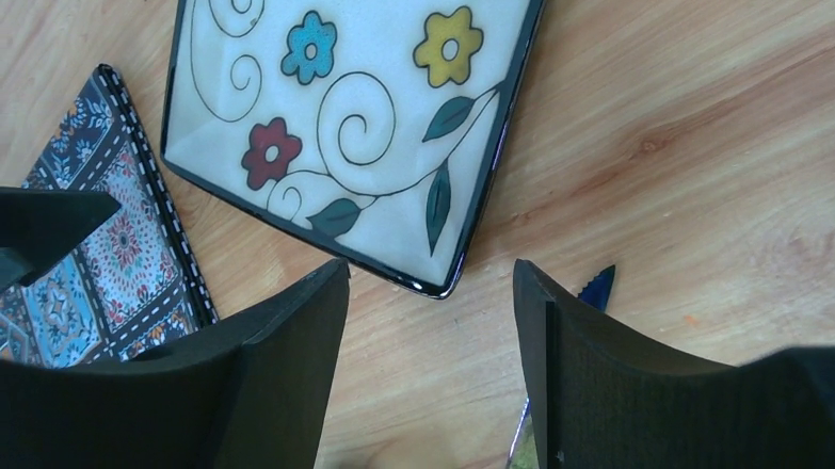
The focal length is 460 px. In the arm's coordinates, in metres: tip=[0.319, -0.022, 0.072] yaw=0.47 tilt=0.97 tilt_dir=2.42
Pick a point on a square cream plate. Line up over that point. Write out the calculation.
Square cream plate: pixel (347, 61)
Spot straight below the gripper: (495, 256)
Error right in the image: about -0.069 m
Error up in the image: about 0.091 m
Image right, in the arm's axes = (cos(yaw), sin(yaw)) = (cos(0.47), sin(0.47)) = (0.892, 0.453)
Image up, in the arm's axes = (-sin(yaw), cos(yaw)) = (-0.453, 0.892)
Move = error right * image right + error up * image up = -0.069 * (0.892, 0.453) + 0.091 * (-0.453, 0.892) = (-0.103, 0.050) m
New position = tip + move = (0.319, -0.022) + (-0.103, 0.050) = (0.216, 0.028) m
Length of the move = sqrt((-0.103)^2 + 0.050^2) = 0.114 m
Lined up before moving (within 0.02 m)? 0.114 >= 0.02, so no
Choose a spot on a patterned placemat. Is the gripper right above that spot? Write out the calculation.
Patterned placemat: pixel (121, 298)
Spot straight below the gripper: (495, 256)
Error right in the image: about -0.292 m
Error up in the image: about -0.045 m
Image right, in the arm's axes = (cos(yaw), sin(yaw)) = (cos(0.47), sin(0.47)) = (0.892, 0.453)
Image up, in the arm's axes = (-sin(yaw), cos(yaw)) = (-0.453, 0.892)
Move = error right * image right + error up * image up = -0.292 * (0.892, 0.453) + (-0.045) * (-0.453, 0.892) = (-0.240, -0.172) m
New position = tip + move = (0.319, -0.022) + (-0.240, -0.172) = (0.079, -0.194) m
Length of the move = sqrt((-0.240)^2 + (-0.172)^2) = 0.295 m
Lined up (within 0.02 m)? 0.295 >= 0.02, so no
